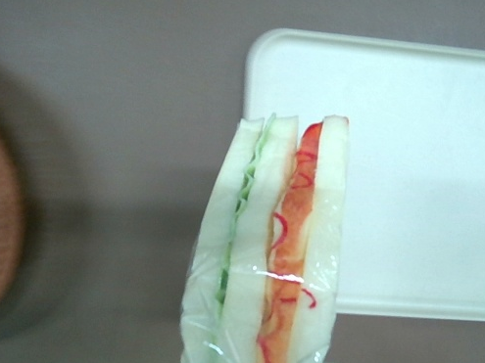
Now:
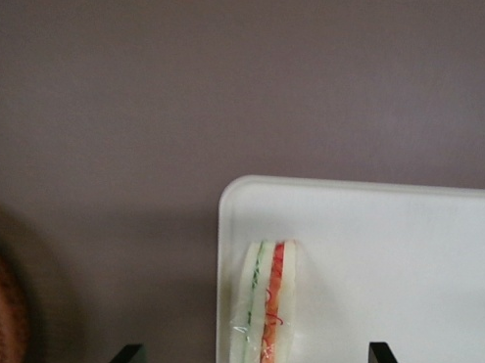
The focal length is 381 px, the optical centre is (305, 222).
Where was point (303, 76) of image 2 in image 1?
out of view
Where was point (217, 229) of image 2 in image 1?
[242, 91]
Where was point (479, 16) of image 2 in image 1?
out of view
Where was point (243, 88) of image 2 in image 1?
out of view
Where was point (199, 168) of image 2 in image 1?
[225, 20]
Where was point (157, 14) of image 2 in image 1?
out of view
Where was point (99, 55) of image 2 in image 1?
out of view
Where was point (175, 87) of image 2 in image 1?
out of view
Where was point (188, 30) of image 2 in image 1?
out of view
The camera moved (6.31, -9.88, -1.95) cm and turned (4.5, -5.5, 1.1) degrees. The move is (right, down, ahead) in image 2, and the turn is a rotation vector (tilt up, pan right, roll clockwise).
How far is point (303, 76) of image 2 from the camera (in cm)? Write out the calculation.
In image 1: out of view, so can't triangulate
Depth ≈ 35.6 cm
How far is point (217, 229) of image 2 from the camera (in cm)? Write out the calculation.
In image 1: (242, 91)
Lens distortion: small
Corrected for the turn = (242, 91) rotated by (-4.5, 5.5, -1.1) degrees = (278, 126)
Shift in y = 126 − 229 = -103 px
Pixels from centre = 126 − 222 = -96 px
Depth = (focal length × move down − pixels from centre × move ahead) ÷ shift = (381 × (-9.88) − (-96) × (-1.95)) ÷ (-103) = (-3764.28 − 187.2) ÷ (-103) = -3951.48 ÷ (-103) = 38.4 cm
